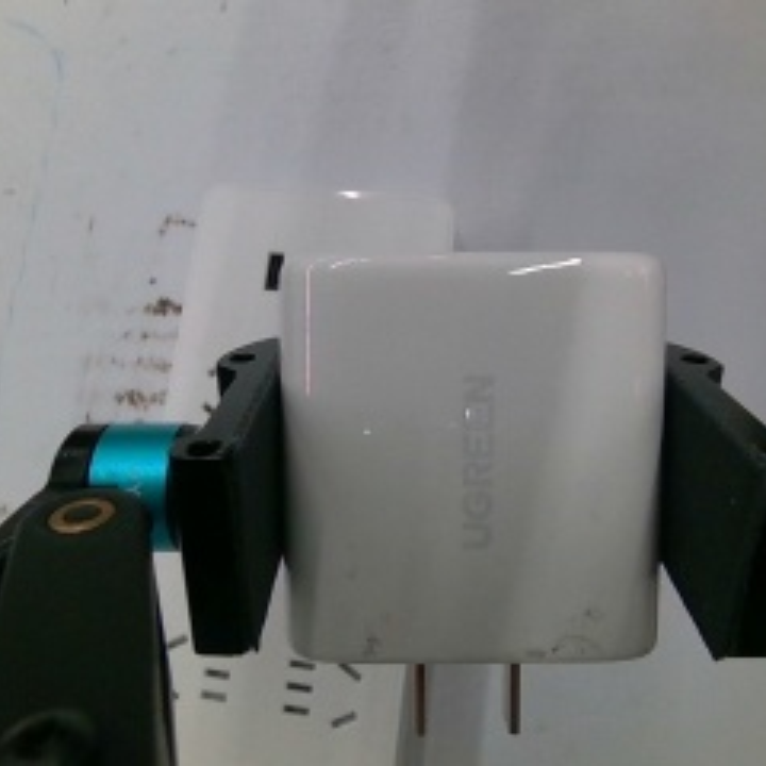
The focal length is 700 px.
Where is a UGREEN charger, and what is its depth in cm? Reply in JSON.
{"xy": [470, 359], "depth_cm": 7.3}
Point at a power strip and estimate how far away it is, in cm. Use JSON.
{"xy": [272, 710], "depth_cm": 20.1}
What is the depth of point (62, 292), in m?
0.263
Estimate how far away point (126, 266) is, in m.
0.262
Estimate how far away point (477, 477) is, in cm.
7.3
